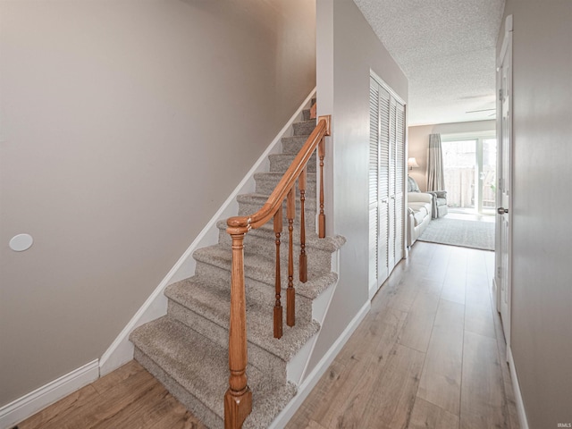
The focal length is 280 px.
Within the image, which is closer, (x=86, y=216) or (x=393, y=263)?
(x=86, y=216)

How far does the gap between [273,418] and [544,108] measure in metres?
1.67

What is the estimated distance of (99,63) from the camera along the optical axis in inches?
60.1

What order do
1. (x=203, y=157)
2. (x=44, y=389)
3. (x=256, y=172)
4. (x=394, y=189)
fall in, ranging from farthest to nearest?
1. (x=394, y=189)
2. (x=256, y=172)
3. (x=203, y=157)
4. (x=44, y=389)

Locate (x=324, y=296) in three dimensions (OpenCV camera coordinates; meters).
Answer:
(0.23, 0.49, 1.68)

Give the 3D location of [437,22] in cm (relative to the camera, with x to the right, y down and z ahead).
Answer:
(125, -158, 230)

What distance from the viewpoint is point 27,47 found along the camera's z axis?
4.20 feet

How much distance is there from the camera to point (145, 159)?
1.79 m

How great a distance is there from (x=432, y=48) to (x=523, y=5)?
1508 millimetres

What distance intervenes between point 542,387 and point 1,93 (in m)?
2.48

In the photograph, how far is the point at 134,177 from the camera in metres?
1.74

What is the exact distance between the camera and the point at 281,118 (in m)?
2.93

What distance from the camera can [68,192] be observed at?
4.80 ft

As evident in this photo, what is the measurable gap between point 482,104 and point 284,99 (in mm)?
4323

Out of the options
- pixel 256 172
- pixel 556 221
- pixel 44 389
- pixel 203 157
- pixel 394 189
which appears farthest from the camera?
pixel 394 189

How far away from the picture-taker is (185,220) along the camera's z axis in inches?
82.4

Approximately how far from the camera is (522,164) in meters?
1.43

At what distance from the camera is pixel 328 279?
1.69 meters

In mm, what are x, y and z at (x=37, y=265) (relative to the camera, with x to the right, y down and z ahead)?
(-1233, 256, 1387)

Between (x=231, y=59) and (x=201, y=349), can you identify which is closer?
(x=201, y=349)

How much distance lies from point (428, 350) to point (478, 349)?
1.18 feet

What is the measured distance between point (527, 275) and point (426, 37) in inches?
89.5

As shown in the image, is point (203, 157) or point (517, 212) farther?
point (203, 157)
